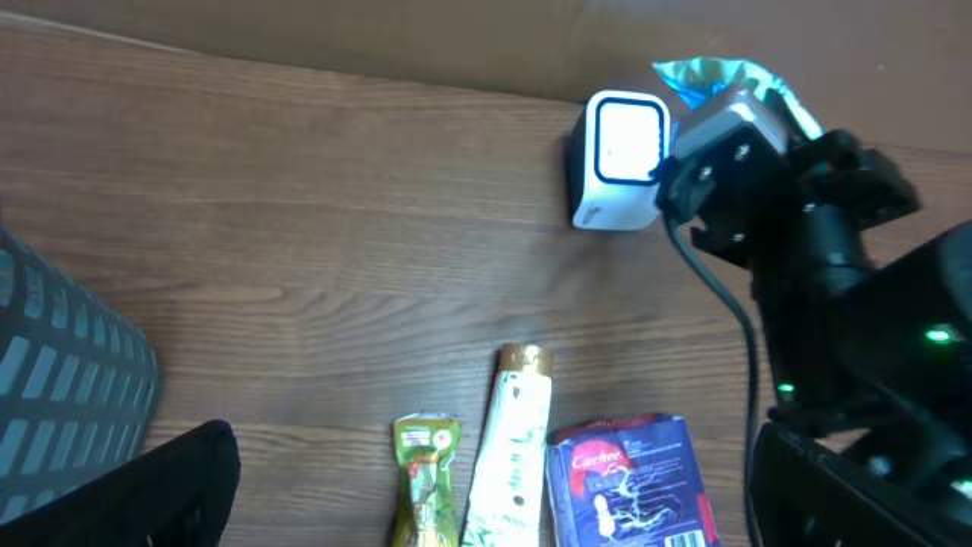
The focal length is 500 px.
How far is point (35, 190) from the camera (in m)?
0.45
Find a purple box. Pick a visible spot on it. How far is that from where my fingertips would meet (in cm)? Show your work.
Where the fingertips would meet: pixel (483, 449), depth ≈ 9.5 cm
Purple box: pixel (629, 500), depth ≈ 39.7 cm
Forward = object depth - fingertip depth = 39.7 - 9.5 = 30.2 cm
Right of the fingertips ≈ 11.5 cm
Down from the fingertips ≈ 14.9 cm
Total distance = √(forward² + right² + down²) = √(30.2² + 11.5² + 14.9²) = 35.6 cm
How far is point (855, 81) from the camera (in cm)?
54.1
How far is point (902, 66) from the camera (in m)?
0.52
